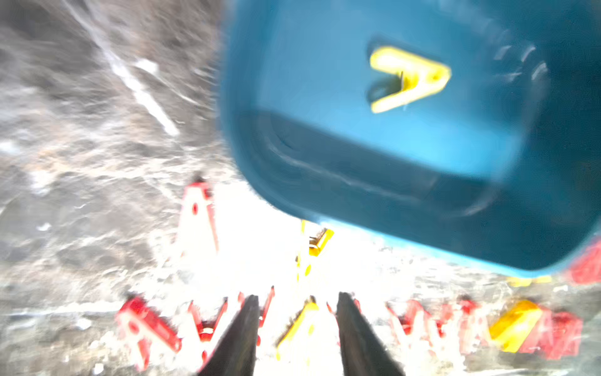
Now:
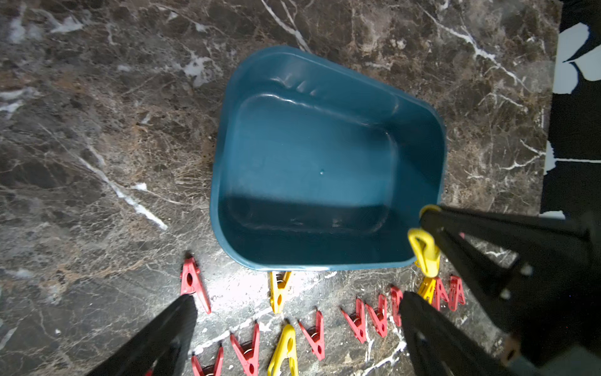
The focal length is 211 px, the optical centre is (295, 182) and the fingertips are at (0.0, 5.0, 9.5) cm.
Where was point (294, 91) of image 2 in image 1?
out of view
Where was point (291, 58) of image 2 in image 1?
out of view
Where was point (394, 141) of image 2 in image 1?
[539, 85]
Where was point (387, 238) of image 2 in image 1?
[483, 229]
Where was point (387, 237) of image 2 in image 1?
[484, 227]
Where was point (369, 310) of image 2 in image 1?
[427, 320]
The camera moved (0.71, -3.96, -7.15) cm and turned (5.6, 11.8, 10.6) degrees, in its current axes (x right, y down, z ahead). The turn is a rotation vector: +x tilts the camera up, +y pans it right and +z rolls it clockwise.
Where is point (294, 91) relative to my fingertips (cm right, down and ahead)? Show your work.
In image 1: out of view, so can't triangulate
Estimated depth ≈ 21.9 cm
Right of the camera ≈ -0.1 cm
Down from the camera ≈ -8.9 cm
From the fingertips = (right, down, depth) - fingertips = (-0.1, -8.9, 21.9) - (0.0, 5.0, 9.5) = (-0.1, -13.9, 12.4) cm
Is that point where the fingertips would close? no
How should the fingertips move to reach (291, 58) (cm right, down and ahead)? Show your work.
In image 1: out of view, so can't triangulate
Estimated depth ≈ 16.6 cm
Right of the camera ≈ -0.3 cm
Down from the camera ≈ -9.1 cm
From the fingertips = (right, down, depth) - fingertips = (-0.3, -9.1, 16.6) - (0.0, 5.0, 9.5) = (-0.3, -14.1, 7.1) cm
Is that point where the fingertips would close? no
